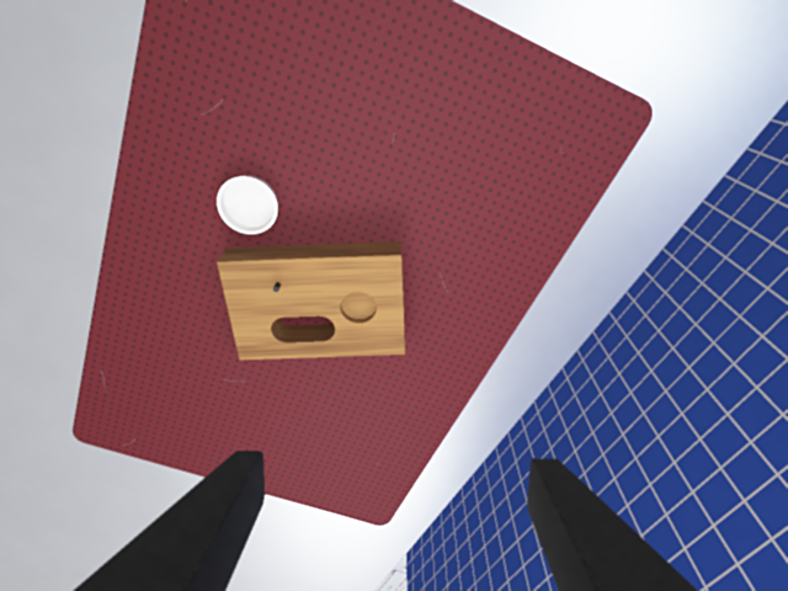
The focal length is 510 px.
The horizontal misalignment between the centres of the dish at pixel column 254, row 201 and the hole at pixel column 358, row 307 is 12.8cm.
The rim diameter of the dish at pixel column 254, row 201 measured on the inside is 4.6cm.
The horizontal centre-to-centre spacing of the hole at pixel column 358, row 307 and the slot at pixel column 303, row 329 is 5.7cm.
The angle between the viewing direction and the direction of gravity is 29 deg.
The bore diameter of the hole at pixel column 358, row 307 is 3.3cm.
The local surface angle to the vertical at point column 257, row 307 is 90 deg.
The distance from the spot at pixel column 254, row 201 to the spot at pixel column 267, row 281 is 7.0cm.
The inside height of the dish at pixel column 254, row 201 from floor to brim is 0.8cm.
